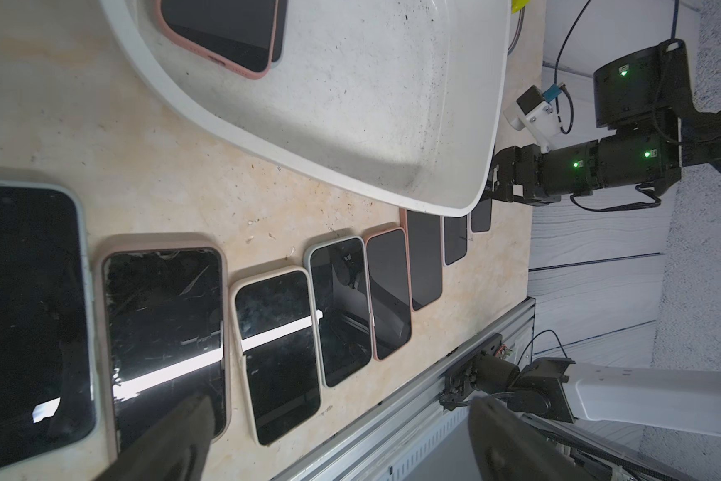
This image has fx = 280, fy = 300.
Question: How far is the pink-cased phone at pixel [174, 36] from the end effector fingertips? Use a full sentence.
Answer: Measured at the fingertips, my distance to the pink-cased phone at pixel [174, 36] is 221 millimeters.

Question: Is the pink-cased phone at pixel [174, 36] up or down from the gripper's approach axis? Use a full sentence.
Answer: In the gripper frame, pointing straight at the pink-cased phone at pixel [174, 36] requires the gripper to move up.

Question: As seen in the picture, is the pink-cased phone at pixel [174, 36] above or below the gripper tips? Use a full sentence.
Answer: In the picture, the pink-cased phone at pixel [174, 36] is above the gripper tips.

